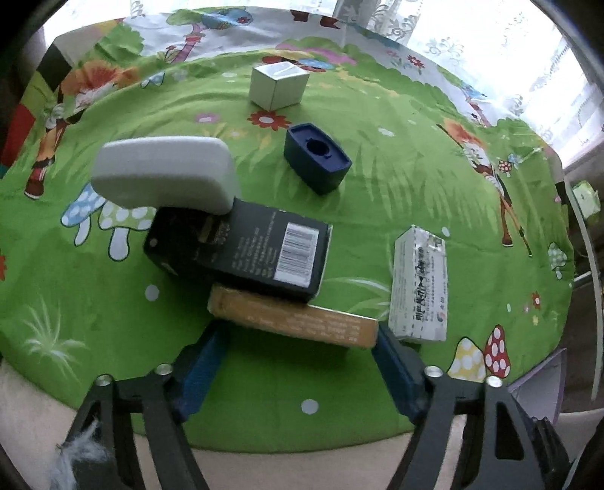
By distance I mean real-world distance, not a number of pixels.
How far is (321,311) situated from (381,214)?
0.337 ft

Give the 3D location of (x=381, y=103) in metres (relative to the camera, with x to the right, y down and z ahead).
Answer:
(0.111, -0.209, 0.243)

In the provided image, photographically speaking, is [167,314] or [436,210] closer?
[167,314]

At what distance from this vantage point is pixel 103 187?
66 mm

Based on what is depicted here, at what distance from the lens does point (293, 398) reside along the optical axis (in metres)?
0.11

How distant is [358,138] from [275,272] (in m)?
0.17

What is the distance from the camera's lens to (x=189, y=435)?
93 mm

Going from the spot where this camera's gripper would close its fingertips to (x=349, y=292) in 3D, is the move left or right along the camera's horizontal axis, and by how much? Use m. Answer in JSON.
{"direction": "right", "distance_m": 0.032}

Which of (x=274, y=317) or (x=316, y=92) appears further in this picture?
(x=316, y=92)

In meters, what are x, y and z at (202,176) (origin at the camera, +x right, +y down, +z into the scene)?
(-0.031, -0.028, 0.069)

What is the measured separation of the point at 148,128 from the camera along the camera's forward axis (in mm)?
159

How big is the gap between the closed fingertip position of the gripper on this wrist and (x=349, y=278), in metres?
0.04

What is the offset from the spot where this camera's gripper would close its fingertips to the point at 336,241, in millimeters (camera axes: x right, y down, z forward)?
(25, -47, 21)

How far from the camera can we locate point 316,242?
0.10m

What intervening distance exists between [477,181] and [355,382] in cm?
29.3

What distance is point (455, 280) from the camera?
16.1 cm

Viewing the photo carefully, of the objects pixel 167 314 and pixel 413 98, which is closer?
pixel 167 314

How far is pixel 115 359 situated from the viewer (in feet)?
0.32

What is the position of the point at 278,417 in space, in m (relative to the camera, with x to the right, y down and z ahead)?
(-0.011, 0.087, 0.107)

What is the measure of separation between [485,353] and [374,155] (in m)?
0.21

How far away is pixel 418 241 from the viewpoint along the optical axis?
5.25 inches

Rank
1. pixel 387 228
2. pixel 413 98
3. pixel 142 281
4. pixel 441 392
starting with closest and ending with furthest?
1. pixel 441 392
2. pixel 142 281
3. pixel 387 228
4. pixel 413 98

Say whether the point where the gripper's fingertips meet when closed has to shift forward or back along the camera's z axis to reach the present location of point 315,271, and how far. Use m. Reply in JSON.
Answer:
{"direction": "back", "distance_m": 0.031}

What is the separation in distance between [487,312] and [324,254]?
179 millimetres

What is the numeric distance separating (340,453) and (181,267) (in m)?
0.14

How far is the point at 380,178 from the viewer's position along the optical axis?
181 millimetres

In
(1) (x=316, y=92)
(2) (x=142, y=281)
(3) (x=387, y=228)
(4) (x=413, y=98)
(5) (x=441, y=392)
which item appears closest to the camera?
(5) (x=441, y=392)
